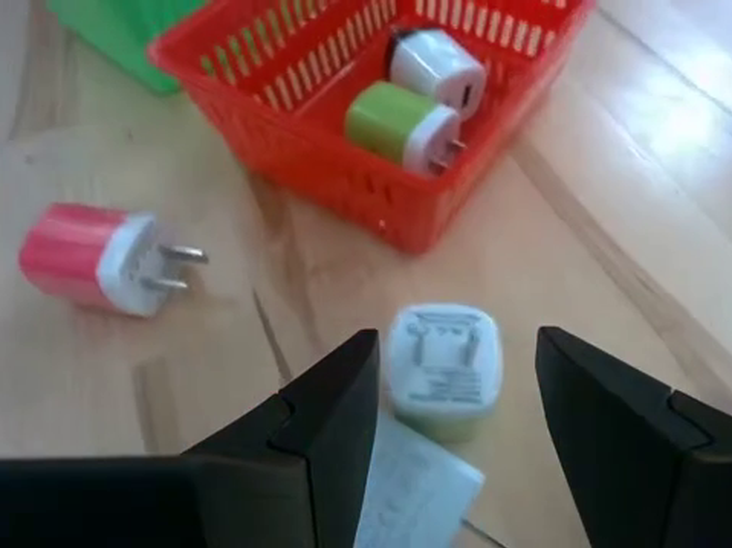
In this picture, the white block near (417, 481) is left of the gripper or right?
Should be left.
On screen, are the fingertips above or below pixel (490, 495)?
In the picture, the fingertips are above pixel (490, 495).
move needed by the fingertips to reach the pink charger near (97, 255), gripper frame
111 millimeters to the left, 8 millimeters up and 47 millimeters forward to reach the pink charger near (97, 255).
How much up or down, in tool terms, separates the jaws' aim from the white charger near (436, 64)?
64 millimeters up relative to the gripper axis.
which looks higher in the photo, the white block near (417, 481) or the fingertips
The fingertips are higher in the photo.
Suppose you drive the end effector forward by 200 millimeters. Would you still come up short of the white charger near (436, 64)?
nope
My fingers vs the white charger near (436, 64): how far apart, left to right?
Approximately 6 millimeters to the left.
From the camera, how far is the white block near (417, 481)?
The depth is 124 millimeters.
